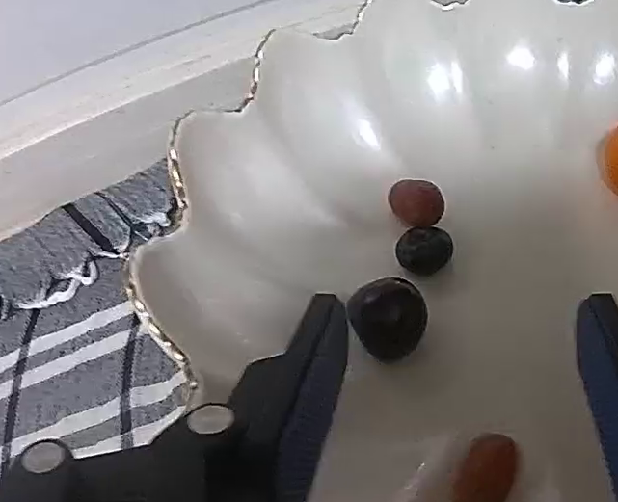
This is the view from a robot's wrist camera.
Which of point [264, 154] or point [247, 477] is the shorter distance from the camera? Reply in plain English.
The nearer to the camera, of point [264, 154] and point [247, 477], is point [247, 477].
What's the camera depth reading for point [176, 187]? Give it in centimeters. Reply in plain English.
In this image, the depth of point [176, 187] is roughly 20.4 centimetres.
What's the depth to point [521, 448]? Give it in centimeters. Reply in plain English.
The distance between the lens and point [521, 448] is 18.1 centimetres.
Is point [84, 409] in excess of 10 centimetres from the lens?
yes
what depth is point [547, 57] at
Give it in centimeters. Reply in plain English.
The distance between the lens and point [547, 57] is 26.0 centimetres.
